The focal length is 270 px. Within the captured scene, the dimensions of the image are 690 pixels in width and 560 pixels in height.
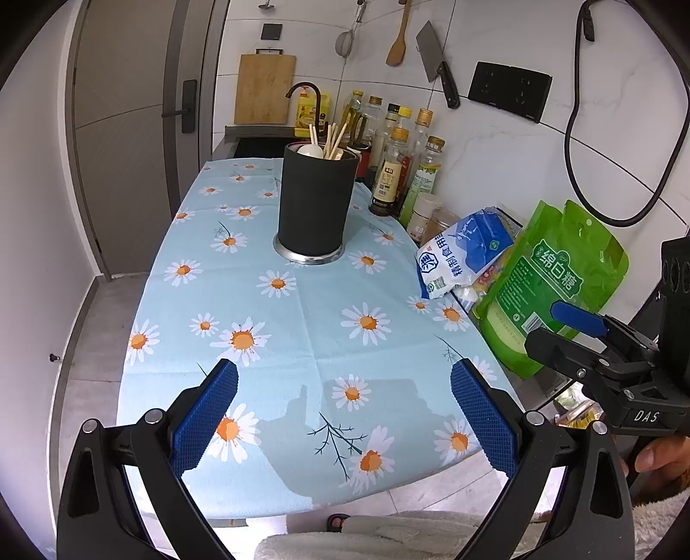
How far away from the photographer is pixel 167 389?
0.701 ft

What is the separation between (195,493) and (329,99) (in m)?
1.394

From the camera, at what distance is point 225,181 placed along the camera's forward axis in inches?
23.44

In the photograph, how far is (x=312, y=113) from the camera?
1041 millimetres

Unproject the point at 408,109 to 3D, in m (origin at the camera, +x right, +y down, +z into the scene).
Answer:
(0.142, -0.409, 0.499)

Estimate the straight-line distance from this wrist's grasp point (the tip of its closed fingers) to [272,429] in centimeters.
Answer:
14.6

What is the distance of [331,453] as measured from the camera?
209 millimetres

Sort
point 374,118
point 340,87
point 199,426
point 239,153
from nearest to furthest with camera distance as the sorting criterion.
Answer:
point 199,426
point 374,118
point 239,153
point 340,87

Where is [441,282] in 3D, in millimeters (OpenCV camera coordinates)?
(147, -8, 395)

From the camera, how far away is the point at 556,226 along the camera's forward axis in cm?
25.1

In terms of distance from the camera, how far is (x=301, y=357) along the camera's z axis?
0.283 m

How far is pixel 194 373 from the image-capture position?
237 millimetres

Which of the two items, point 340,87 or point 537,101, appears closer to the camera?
point 537,101

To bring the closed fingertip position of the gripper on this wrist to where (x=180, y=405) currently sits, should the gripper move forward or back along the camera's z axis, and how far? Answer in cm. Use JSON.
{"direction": "back", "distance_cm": 6.1}

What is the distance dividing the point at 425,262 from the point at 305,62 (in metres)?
1.164

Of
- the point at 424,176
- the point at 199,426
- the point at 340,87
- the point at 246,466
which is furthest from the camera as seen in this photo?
the point at 340,87

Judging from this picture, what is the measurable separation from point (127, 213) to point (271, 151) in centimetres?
98.4

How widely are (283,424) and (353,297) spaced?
0.654 feet

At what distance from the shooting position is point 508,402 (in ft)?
0.245

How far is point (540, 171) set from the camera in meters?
0.287

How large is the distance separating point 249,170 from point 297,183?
1.475 feet

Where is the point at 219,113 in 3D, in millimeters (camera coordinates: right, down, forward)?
(-605, -831, 963)

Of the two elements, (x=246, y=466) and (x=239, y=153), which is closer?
(x=246, y=466)

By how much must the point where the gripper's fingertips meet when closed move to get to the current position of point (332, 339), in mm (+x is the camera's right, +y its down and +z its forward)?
(-16, 26, 179)

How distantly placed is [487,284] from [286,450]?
0.350 m

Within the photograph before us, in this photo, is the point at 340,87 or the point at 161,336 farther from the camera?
the point at 340,87

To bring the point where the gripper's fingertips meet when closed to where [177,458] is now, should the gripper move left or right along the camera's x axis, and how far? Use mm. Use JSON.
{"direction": "left", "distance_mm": 49}
